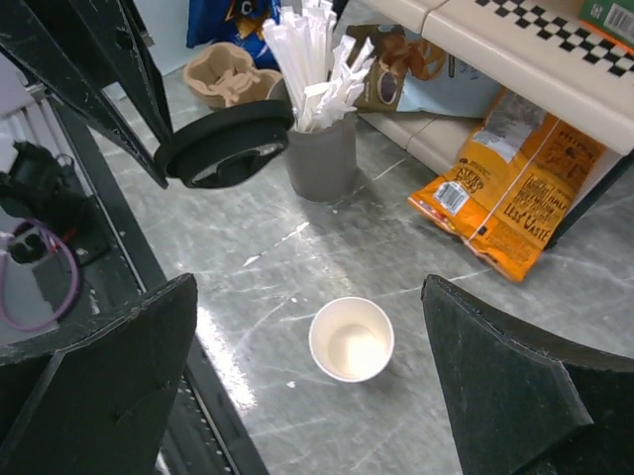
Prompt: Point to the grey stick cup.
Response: 322,159

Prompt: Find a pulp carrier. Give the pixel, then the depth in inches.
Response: 223,74, 27 inches

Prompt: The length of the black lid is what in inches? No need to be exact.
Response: Roughly 3 inches

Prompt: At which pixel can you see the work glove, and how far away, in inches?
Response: I don't see a work glove.

